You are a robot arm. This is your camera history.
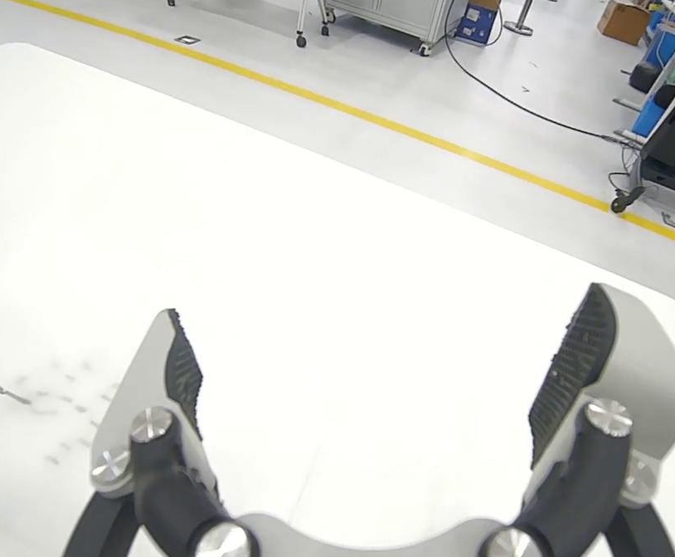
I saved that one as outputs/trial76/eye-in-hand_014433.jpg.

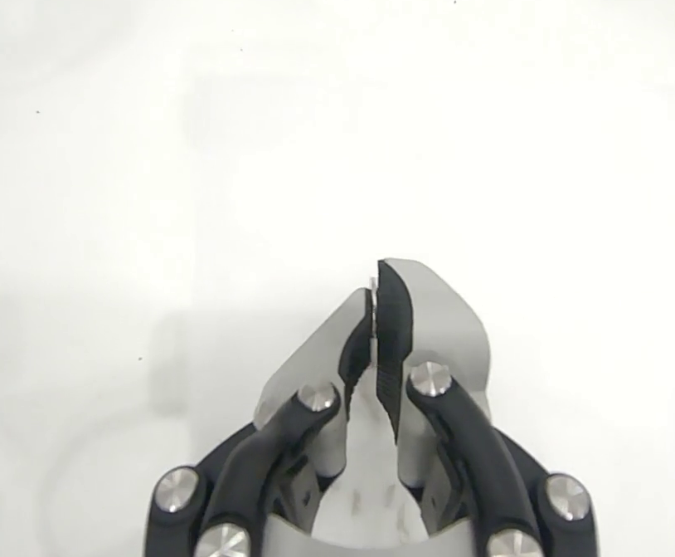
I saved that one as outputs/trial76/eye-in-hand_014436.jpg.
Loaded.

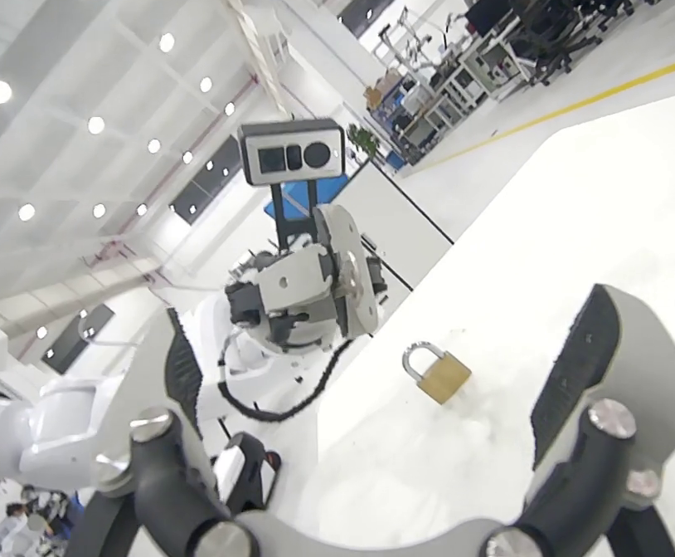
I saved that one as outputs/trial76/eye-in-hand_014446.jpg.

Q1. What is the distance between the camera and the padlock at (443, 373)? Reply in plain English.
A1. I'd say 0.4 metres.

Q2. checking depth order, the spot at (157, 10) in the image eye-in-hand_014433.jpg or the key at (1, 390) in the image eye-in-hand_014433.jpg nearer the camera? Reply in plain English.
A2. The key at (1, 390) in the image eye-in-hand_014433.jpg, by the look of it.

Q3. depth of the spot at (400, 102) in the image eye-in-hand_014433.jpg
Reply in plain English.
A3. Around 2.4 metres.

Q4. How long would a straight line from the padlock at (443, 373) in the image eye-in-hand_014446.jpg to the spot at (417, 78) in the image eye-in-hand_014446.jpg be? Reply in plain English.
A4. About 6.6 metres apart.

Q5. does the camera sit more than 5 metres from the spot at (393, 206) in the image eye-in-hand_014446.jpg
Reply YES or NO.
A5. NO

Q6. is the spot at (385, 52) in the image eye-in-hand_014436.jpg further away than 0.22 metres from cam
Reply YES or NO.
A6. NO

